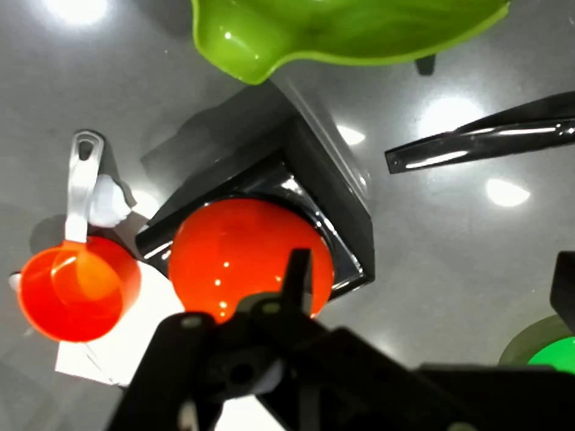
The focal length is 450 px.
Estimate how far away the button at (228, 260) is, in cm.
23.2
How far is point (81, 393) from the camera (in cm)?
43.1
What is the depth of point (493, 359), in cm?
38.5
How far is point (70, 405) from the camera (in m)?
0.441
